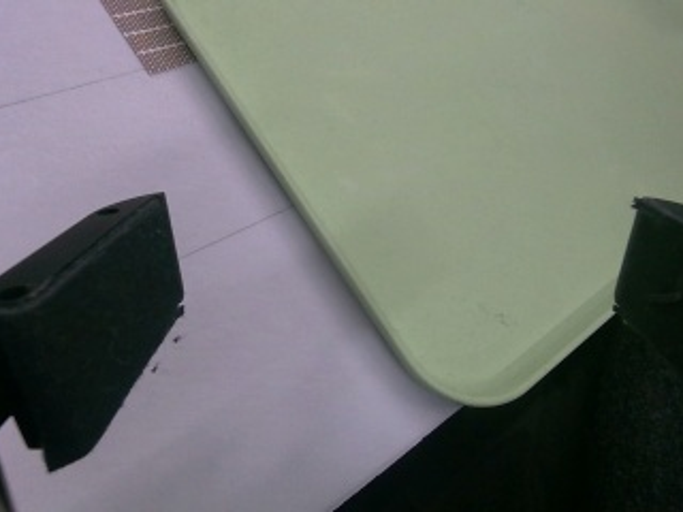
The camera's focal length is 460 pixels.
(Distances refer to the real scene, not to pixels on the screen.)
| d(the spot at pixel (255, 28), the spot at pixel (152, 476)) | 20.4 cm |
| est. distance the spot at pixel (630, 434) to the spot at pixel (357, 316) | 15.6 cm |
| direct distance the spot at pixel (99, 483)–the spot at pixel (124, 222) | 10.9 cm |
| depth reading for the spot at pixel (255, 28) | 23.5 cm |
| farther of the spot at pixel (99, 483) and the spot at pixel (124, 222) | the spot at pixel (99, 483) |
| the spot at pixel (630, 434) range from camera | 22.1 cm |
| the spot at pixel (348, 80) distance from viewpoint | 23.4 cm |
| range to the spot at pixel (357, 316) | 18.5 cm |
